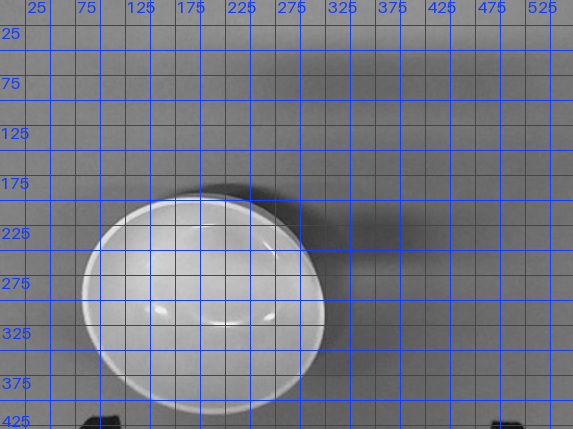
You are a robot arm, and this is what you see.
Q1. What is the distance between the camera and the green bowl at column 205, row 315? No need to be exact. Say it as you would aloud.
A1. Forty centimetres

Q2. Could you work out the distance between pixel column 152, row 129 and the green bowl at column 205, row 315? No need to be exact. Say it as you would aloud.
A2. Twelve centimetres

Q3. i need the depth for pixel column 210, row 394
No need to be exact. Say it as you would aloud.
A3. Thirty-eight centimetres

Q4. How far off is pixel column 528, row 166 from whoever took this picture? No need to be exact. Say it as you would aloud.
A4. Thirty-six centimetres

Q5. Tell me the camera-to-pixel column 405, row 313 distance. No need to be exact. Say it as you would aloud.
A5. Forty centimetres

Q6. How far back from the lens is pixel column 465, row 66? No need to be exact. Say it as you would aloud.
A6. Thirty-four centimetres

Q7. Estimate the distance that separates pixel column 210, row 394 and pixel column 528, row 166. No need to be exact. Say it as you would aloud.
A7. Twenty-three centimetres

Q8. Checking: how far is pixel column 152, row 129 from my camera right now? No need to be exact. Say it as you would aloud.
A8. Thirty-eight centimetres

